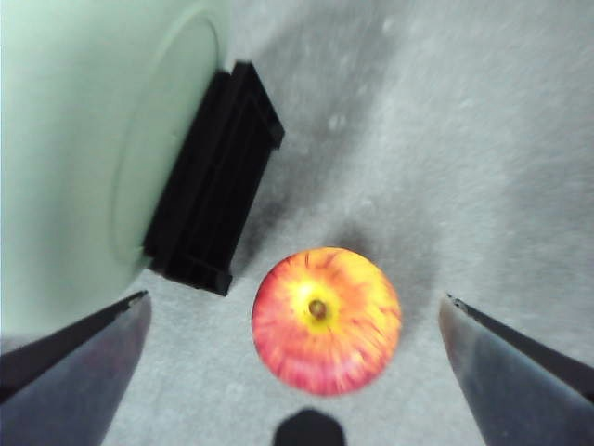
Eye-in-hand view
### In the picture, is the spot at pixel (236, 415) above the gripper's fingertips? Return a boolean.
False.

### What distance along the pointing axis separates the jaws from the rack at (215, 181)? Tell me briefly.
The approach-axis offset between the TCP and the rack at (215, 181) is 9.6 cm.

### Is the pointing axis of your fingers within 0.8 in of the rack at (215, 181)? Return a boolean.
false

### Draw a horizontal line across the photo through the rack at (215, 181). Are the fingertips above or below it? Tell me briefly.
In the photo, the fingertips are below the rack at (215, 181).

